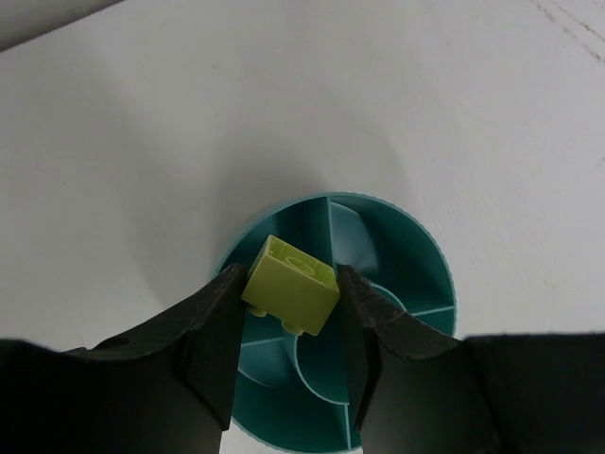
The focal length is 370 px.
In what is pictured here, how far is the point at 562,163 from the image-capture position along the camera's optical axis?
1.140 ft

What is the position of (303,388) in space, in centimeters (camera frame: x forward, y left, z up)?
(25.9, 0.1, -10.9)

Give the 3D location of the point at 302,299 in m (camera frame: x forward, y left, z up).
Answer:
(0.133, 0.001, -0.024)

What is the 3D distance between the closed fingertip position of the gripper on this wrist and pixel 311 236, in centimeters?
7.0

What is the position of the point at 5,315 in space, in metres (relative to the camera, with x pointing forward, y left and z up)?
(0.244, 0.200, -0.055)

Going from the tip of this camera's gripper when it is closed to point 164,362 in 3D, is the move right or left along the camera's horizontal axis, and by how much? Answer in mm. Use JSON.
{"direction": "left", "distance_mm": 17}

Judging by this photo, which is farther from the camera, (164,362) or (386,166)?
(386,166)

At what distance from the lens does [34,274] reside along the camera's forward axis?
0.247 m

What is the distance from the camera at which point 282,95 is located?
278 millimetres

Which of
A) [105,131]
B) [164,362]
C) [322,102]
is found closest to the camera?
[164,362]

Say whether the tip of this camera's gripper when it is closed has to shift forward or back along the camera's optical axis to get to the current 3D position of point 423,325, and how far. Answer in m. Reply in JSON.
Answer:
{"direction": "back", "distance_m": 0.065}

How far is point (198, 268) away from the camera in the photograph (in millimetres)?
272

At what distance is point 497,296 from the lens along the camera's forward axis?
34.1 centimetres

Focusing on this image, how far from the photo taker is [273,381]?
264 millimetres

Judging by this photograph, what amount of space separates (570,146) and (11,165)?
459 millimetres

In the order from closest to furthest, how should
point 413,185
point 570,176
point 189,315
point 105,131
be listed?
1. point 189,315
2. point 105,131
3. point 413,185
4. point 570,176

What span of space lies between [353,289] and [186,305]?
4.8 cm

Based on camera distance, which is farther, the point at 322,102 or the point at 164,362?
the point at 322,102

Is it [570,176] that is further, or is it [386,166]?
[570,176]

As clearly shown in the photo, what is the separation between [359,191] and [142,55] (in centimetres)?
18.6

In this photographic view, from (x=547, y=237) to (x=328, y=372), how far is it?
275 millimetres

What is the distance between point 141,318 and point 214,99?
0.166 meters

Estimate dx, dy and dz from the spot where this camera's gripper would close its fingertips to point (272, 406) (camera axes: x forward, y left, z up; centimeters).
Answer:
(8.8, 1.5, -9.6)

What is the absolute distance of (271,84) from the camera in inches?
10.84

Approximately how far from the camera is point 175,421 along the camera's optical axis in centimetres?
6.7

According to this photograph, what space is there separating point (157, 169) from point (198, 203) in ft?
0.121

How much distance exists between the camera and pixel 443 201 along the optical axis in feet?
1.047
